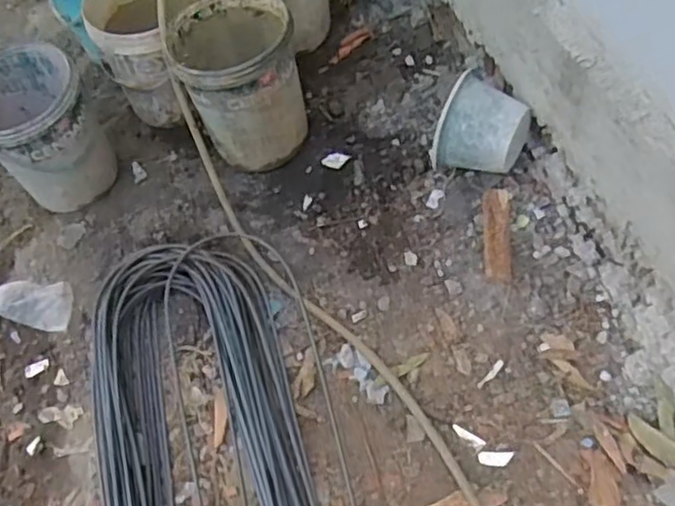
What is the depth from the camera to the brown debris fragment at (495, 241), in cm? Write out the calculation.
Opposite edges: (496, 188), (498, 282)
Real size parallel to the image plane ≈ 21.7 cm
Size in pixels = √((498 − 496)² + (282 − 188)²) = 94 px
Focal length ≈ 660 px
Depth = focal length × real size ÷ size in pixels = 660 × 21.7 ÷ 94 = 152.4 cm
